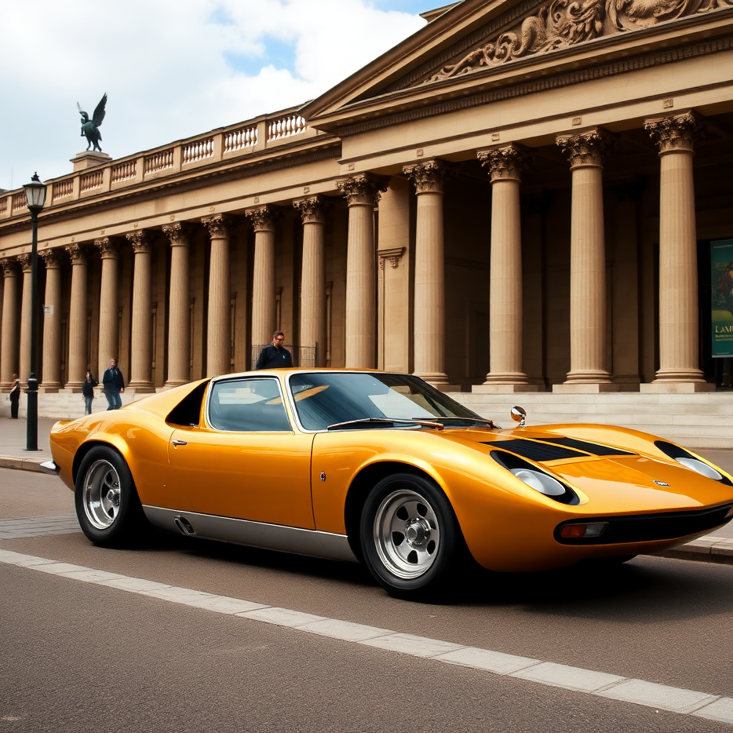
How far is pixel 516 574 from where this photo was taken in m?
6.96

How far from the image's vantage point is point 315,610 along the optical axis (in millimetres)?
5777

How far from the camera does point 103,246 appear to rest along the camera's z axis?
42927mm

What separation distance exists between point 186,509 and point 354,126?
24.2 meters

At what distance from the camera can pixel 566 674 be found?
14.4 ft

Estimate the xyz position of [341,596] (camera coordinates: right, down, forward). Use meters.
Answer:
(-0.16, 1.48, 6.22)

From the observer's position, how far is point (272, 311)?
35.6 m

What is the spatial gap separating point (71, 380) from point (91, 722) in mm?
42151

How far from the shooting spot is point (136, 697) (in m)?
4.11

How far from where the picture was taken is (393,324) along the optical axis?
30.6 metres

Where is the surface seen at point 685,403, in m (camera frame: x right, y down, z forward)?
(7.35, 0.86, 22.12)

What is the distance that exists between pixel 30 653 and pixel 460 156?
24.8 metres

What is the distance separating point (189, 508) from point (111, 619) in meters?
1.94

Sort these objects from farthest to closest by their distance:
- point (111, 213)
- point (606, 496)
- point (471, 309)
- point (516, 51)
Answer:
point (111, 213)
point (471, 309)
point (516, 51)
point (606, 496)

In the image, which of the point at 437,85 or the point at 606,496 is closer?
the point at 606,496

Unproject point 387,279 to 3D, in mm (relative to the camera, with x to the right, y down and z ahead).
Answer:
(671, -2798, 31004)

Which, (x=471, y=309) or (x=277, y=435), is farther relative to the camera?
(x=471, y=309)

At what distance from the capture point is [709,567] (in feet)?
24.2

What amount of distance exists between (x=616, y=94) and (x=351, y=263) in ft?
31.8

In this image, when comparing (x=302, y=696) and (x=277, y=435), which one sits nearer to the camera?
(x=302, y=696)

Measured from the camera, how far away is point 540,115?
25.9 m

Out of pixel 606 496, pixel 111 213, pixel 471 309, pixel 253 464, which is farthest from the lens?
pixel 111 213

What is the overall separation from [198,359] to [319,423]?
39010mm
